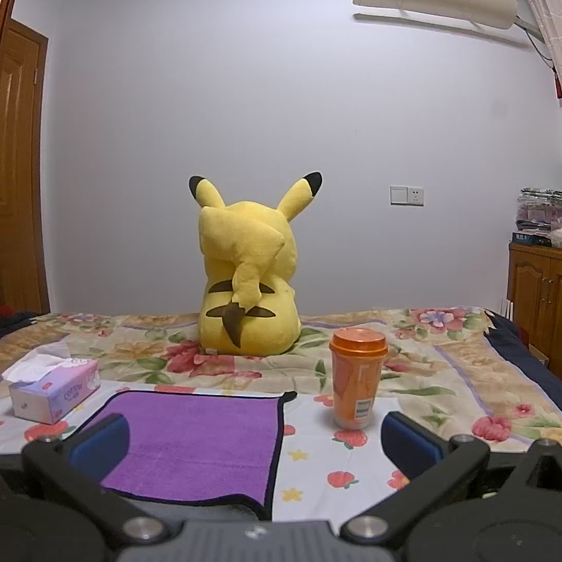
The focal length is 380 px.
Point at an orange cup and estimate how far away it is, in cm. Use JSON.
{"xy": [359, 349], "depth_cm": 48.5}
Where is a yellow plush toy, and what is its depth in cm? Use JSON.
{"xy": [248, 244], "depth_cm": 79.2}
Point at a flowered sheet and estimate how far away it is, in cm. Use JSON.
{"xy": [446, 375], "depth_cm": 70.8}
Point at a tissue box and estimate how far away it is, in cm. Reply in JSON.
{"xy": [44, 401], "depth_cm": 50.5}
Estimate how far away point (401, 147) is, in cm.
160.6
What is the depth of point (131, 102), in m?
1.675
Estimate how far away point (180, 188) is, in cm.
178.3
